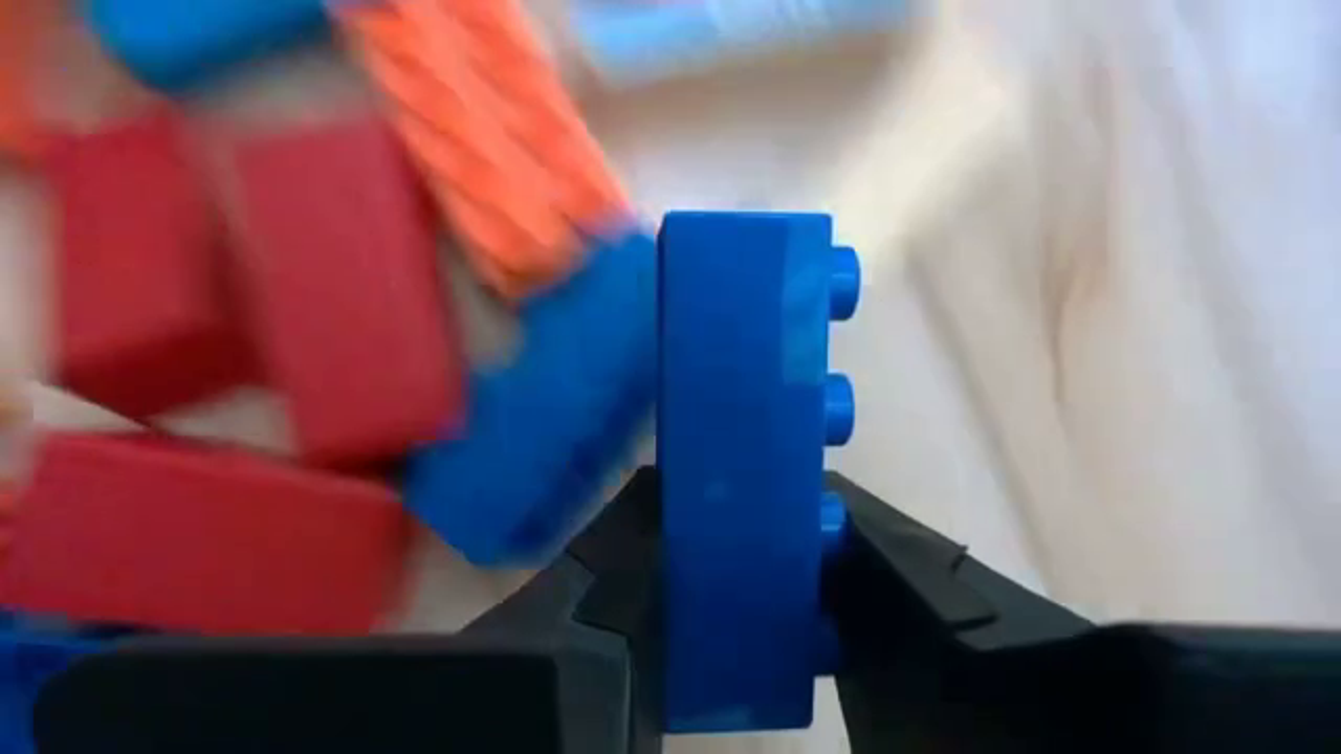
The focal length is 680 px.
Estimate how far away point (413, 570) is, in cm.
14.2
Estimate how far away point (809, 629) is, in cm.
8.2
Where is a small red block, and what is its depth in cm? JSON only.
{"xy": [151, 352], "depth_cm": 11.8}
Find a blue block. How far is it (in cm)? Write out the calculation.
Pixel: (761, 279)
Opposite edges: (660, 471), (821, 474)
Span in the image = √((821 - 660)² + (474 - 471)²) = 161 px
Actual span ≈ 1.9 cm
Depth = focal length · actual span / span in the image = 680 · 1.9 / 161 = 8.0 cm
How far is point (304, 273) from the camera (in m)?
0.12
